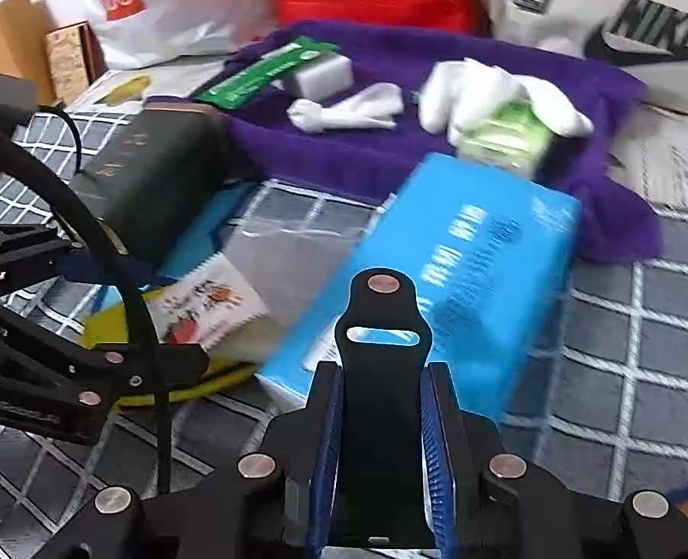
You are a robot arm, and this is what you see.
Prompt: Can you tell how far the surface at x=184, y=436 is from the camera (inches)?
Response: 8.8 inches.

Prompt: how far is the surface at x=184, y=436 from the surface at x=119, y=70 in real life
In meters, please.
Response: 0.554 meters.

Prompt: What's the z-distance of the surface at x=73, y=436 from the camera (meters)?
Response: 0.142 meters.

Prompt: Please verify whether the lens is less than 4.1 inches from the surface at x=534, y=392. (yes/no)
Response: No.

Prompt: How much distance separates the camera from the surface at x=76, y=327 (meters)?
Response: 0.280 meters.

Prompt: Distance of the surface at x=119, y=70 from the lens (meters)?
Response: 0.563 meters.

